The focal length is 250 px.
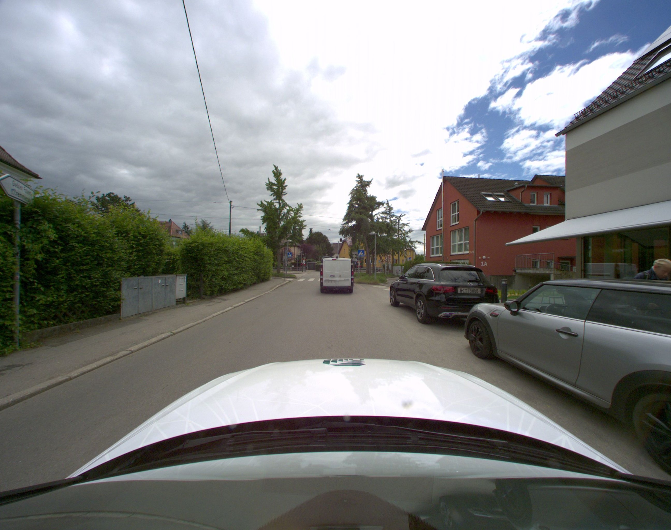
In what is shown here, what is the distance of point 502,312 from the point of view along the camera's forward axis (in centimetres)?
378

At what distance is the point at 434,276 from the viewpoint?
6466mm

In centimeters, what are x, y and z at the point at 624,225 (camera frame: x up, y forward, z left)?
(90, 602, -682)

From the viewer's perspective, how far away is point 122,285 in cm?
672

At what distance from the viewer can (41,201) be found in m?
4.84

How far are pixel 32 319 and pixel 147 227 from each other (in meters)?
4.26

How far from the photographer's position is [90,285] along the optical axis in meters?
5.89

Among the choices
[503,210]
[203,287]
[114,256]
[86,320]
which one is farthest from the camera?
[503,210]

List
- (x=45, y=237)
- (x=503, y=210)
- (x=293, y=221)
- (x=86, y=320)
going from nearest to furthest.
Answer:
1. (x=45, y=237)
2. (x=86, y=320)
3. (x=503, y=210)
4. (x=293, y=221)

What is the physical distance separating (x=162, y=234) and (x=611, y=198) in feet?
51.2

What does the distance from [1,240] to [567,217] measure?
633 inches

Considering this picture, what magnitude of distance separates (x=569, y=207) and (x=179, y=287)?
1556 cm

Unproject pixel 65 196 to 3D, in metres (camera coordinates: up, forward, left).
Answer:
(1.36, 5.13, 5.60)

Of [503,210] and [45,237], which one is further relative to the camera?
[503,210]

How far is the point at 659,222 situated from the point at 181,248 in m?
14.9

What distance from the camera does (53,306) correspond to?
5190 mm

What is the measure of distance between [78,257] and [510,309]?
8510 millimetres

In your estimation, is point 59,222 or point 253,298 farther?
point 253,298

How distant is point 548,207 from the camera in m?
20.1

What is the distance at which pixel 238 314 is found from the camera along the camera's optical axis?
27.3ft

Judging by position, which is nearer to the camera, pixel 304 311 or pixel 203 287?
pixel 304 311

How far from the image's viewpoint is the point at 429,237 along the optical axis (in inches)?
1096

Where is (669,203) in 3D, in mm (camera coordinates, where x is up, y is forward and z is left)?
(1513, 6378, -8368)
